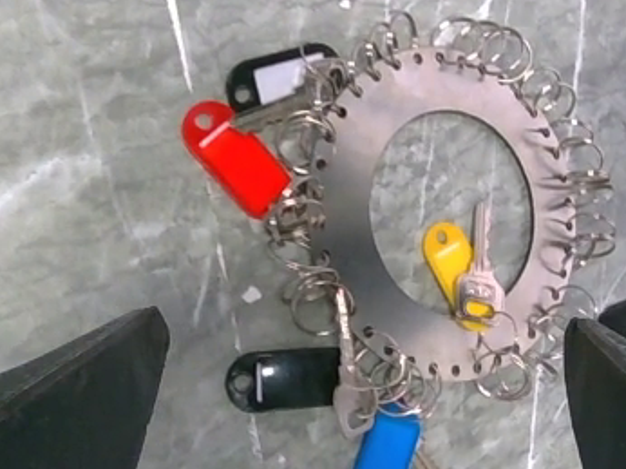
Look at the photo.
Question: From the camera's view, would pushing the red plastic key tag at pixel x=252, y=176 on its right side make it slide toward the yellow key at pixel x=449, y=250?
Answer: no

Question: Which side of the yellow key at pixel x=449, y=250 needs a block so the red plastic key tag at pixel x=252, y=176 can't slide sideways into it, right or left, from the camera's view?
Answer: left

